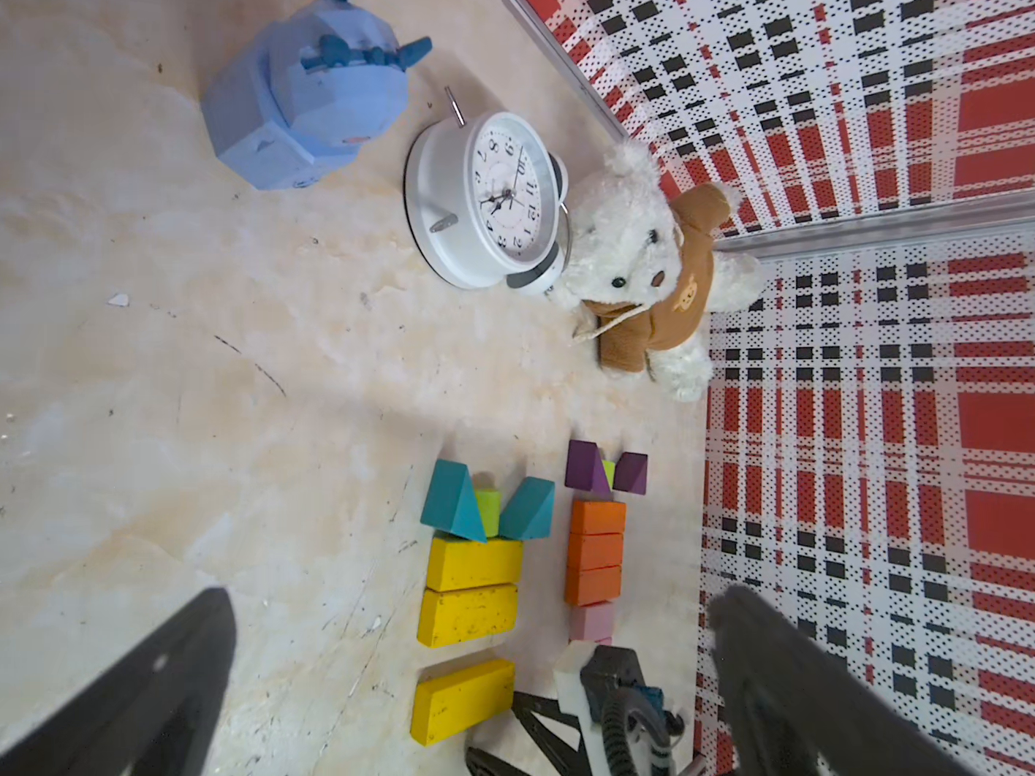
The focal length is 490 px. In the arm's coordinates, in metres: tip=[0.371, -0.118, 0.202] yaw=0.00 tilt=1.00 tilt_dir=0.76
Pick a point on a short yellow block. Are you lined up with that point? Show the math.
Short yellow block: pixel (462, 698)
Going straight down, the gripper lands at: (155, 505)
Offset right in the picture ≈ 0.193 m
Offset up in the picture ≈ -0.143 m
Picture right, in the arm's axes = (cos(yaw), sin(yaw)) = (cos(0.00), sin(0.00)) = (1.000, 0.000)
Picture up, in the arm's axes = (-sin(yaw), cos(yaw)) = (0.000, 1.000)
Move = offset right * picture right + offset up * picture up = 0.193 * (1.000, 0.000) + (-0.143) * (0.000, 1.000) = (0.193, -0.143) m
New position = tip + move = (0.371, -0.118) + (0.193, -0.143) = (0.564, -0.261) m
Length of the move = sqrt(0.193^2 + (-0.143)^2) = 0.240 m
Lined up (within 0.02 m)? 0.240 >= 0.02, so no
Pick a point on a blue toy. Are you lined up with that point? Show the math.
Blue toy: pixel (306, 96)
Going straight down, the gripper lands at: (155, 505)
Offset right in the picture ≈ 0.014 m
Offset up in the picture ≈ 0.151 m
Picture right, in the arm's axes = (cos(yaw), sin(yaw)) = (cos(0.00), sin(0.00)) = (1.000, 0.000)
Picture up, in the arm's axes = (-sin(yaw), cos(yaw)) = (0.000, 1.000)
Move = offset right * picture right + offset up * picture up = 0.014 * (1.000, 0.000) + 0.151 * (0.000, 1.000) = (0.014, 0.151) m
New position = tip + move = (0.371, -0.118) + (0.014, 0.151) = (0.385, 0.033) m
Length of the move = sqrt(0.014^2 + 0.151^2) = 0.152 m
Lined up (within 0.02 m)? 0.152 >= 0.02, so no
